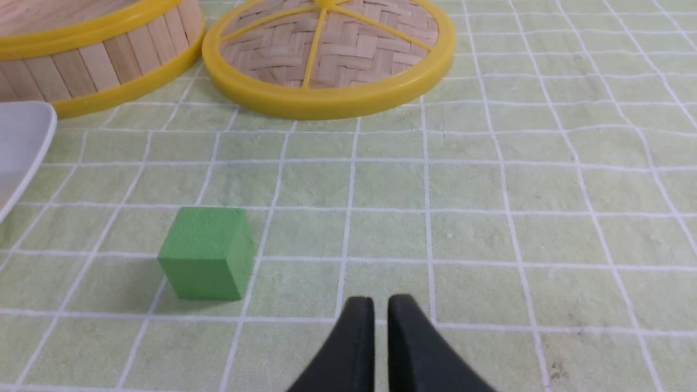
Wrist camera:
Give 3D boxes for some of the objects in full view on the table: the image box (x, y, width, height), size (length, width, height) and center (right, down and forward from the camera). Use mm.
1. green cube: [158, 207, 97, 94]; [38, 34, 35]; [-70, 32, 260] mm

